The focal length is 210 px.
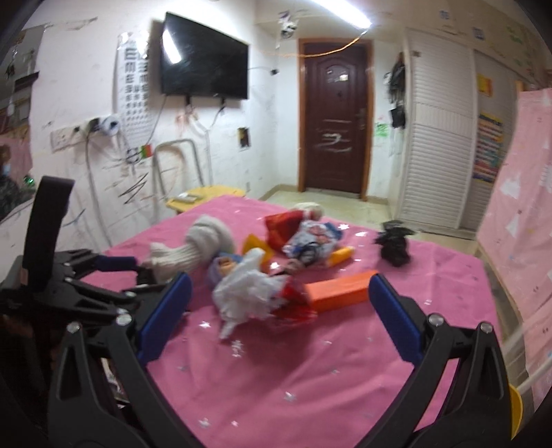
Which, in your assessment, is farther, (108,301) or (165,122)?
(165,122)

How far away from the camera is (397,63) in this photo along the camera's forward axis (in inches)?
54.34

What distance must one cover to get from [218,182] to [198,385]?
5.345 ft

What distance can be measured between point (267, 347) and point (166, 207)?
121.5 cm

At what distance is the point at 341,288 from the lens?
0.671 feet

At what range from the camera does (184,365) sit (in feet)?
0.454

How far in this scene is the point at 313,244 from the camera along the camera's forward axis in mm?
252

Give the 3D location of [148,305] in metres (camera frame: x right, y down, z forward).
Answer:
(-0.056, 0.038, 0.073)

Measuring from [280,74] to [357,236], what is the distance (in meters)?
2.613

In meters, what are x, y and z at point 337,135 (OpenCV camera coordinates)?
(0.711, -1.002, 2.404)

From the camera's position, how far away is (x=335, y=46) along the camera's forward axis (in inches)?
73.62

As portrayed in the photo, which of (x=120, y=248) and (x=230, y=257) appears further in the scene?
(x=120, y=248)

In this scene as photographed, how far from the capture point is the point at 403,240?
27.0 cm

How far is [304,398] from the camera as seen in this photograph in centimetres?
11.8

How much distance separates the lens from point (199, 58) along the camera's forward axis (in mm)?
1011

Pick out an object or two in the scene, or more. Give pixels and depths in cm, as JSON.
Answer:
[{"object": "orange box", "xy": [338, 289], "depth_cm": 20.2}, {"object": "black crumpled bag", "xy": [393, 245], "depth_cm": 26.5}, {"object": "red wrapper", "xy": [293, 300], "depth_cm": 16.6}, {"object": "wall television", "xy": [204, 59], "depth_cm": 104.3}, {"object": "white tissue", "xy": [248, 293], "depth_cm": 16.6}, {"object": "dark door", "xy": [335, 124], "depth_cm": 236.0}]

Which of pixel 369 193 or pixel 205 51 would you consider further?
pixel 369 193

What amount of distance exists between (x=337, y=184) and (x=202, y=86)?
6.607 feet
